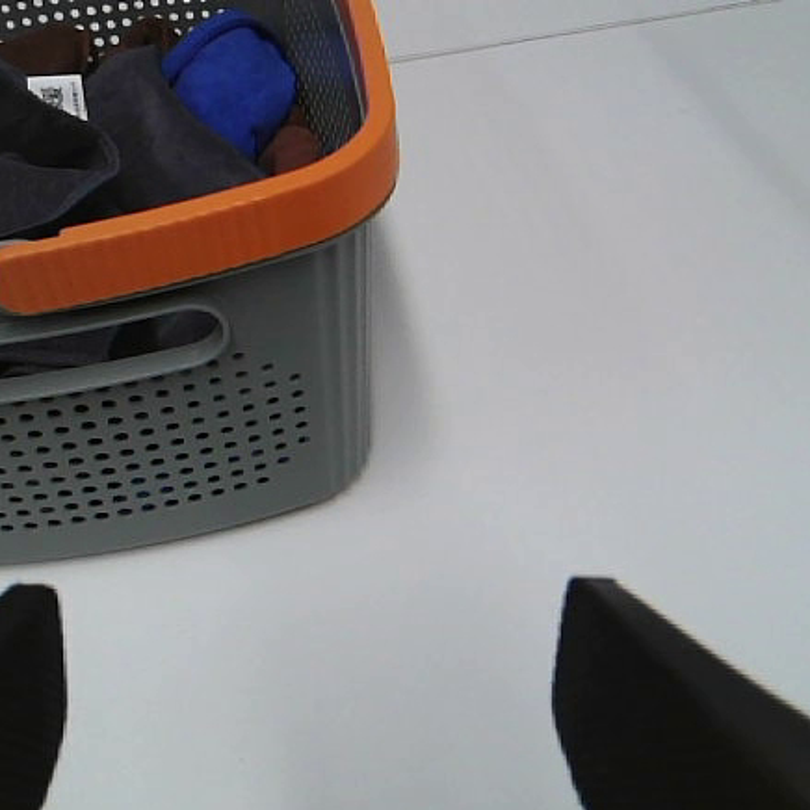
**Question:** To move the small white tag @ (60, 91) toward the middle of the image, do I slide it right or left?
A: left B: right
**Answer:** B

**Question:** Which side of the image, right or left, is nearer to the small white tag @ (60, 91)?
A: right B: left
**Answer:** B

